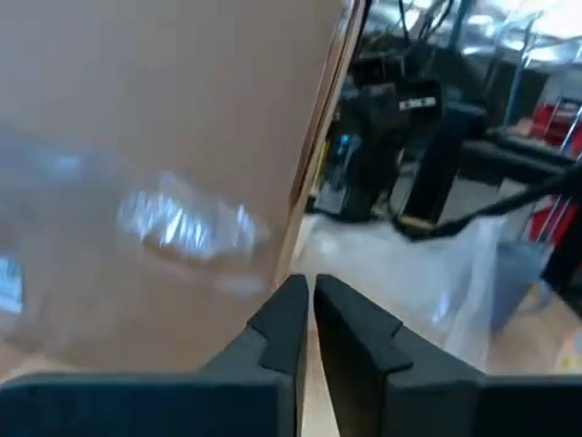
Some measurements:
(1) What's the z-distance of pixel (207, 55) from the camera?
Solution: 20.4cm
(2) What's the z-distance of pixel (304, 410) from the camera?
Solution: 29.1cm
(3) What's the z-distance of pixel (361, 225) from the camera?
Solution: 70.0cm
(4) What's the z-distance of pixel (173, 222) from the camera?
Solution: 23.6cm
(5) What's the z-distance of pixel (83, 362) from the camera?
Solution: 28.2cm
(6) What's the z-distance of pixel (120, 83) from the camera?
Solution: 21.2cm
